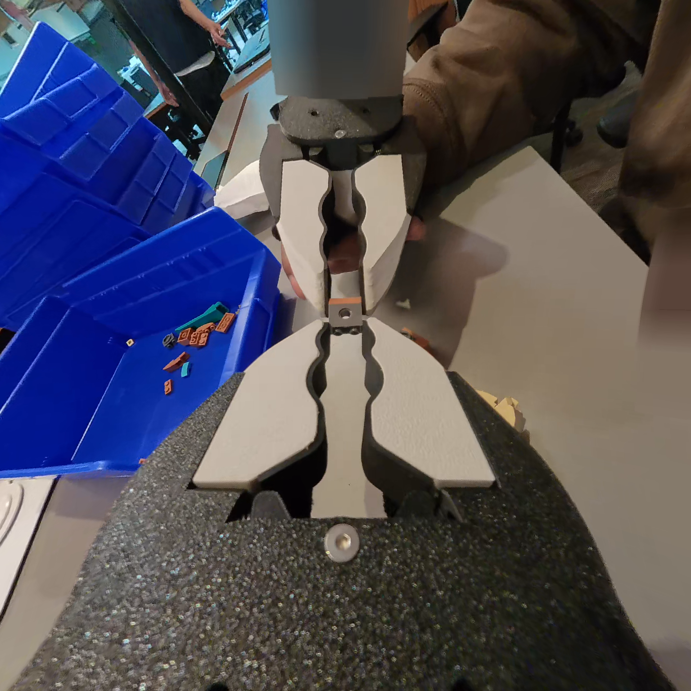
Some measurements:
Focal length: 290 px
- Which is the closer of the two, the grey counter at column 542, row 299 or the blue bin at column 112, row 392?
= grey counter
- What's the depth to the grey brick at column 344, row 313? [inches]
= 5.6
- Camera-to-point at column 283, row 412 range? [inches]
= 3.2
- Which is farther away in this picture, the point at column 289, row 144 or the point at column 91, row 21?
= point at column 91, row 21
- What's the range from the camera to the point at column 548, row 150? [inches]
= 48.5
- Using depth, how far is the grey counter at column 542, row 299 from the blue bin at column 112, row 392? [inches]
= 18.5
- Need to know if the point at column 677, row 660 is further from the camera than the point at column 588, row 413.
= No
